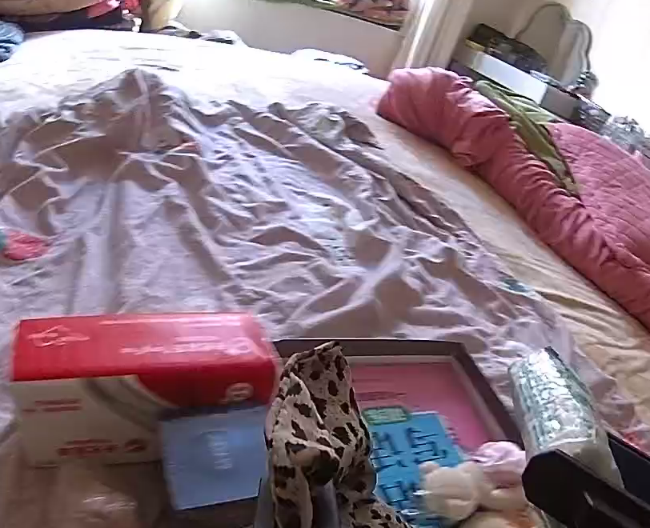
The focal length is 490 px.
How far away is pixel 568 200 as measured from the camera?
97.8cm

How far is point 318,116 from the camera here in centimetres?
92.6

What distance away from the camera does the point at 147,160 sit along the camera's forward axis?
0.64 m

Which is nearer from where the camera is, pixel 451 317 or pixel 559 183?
pixel 451 317

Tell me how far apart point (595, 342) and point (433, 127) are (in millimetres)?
729

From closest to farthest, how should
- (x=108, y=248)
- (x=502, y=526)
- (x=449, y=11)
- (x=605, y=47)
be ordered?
(x=502, y=526) < (x=108, y=248) < (x=605, y=47) < (x=449, y=11)

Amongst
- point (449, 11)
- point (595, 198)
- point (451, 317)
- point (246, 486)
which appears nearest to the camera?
point (246, 486)

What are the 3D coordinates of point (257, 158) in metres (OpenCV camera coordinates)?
(-0.109, -0.178, 0.798)

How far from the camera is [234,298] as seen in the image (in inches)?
19.19

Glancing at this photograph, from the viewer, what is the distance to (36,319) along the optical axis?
0.29 m

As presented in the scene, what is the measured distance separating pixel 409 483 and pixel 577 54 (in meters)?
3.27

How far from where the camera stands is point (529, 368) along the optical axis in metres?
0.19

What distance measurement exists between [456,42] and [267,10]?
1242 millimetres

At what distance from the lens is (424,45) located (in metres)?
2.94

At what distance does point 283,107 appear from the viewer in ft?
3.18

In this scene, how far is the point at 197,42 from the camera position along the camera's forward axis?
5.131ft

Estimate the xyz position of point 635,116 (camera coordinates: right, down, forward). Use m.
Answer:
(1.760, -0.939, 2.341)

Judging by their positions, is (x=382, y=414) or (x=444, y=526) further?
(x=382, y=414)

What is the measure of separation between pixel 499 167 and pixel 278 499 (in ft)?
3.67

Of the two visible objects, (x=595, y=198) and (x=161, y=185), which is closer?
(x=161, y=185)

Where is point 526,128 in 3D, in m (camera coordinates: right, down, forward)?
(0.512, -0.367, 1.164)

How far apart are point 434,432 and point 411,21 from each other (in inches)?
124.21

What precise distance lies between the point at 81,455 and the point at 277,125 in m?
0.73
